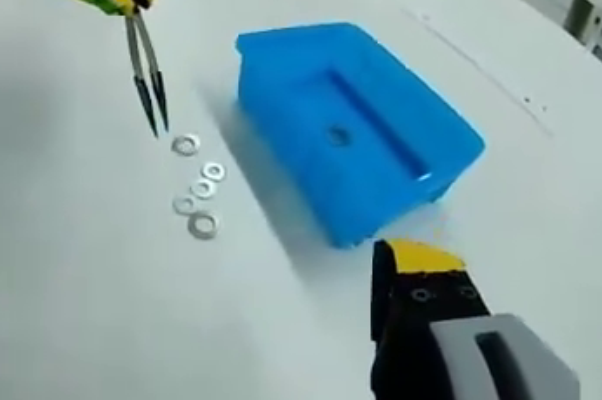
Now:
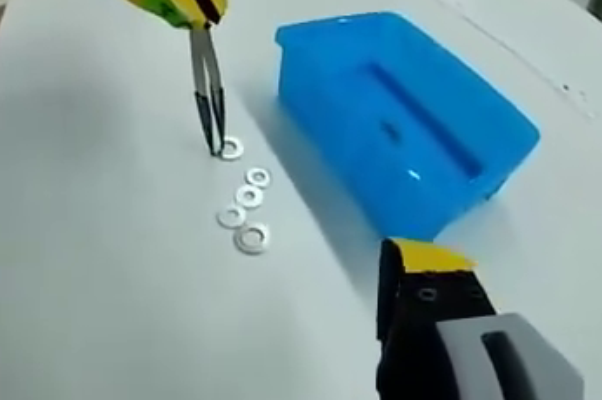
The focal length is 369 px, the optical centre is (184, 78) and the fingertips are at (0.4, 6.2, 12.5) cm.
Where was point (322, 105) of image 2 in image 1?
[279, 108]
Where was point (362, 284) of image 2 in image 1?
[306, 271]
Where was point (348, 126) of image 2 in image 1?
[302, 128]
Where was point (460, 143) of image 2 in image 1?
[409, 148]
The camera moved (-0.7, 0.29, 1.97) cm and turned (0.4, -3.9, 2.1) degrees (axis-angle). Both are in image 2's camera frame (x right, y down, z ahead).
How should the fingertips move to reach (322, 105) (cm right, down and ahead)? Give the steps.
Same point in image 1: (279, 108)
Lens distortion: too large to triangulate
Depth ≈ 21.2 cm
Right of the camera ≈ 8.4 cm
Down from the camera ≈ 1.6 cm
From the fingertips = (right, down, depth) − fingertips = (8.4, 1.6, 21.2) − (0.4, 6.2, 12.5) = (8.0, -4.6, 8.7) cm
Would the fingertips close on that exact spot? no
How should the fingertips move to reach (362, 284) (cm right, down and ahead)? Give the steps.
Same point in image 1: (306, 271)
Lens distortion: too large to triangulate
Depth ≈ 14.7 cm
Right of the camera ≈ 8.9 cm
Down from the camera ≈ 10.2 cm
From the fingertips = (right, down, depth) − fingertips = (8.9, 10.2, 14.7) − (0.4, 6.2, 12.5) = (8.5, 4.0, 2.2) cm
Would the fingertips close on that exact spot? no
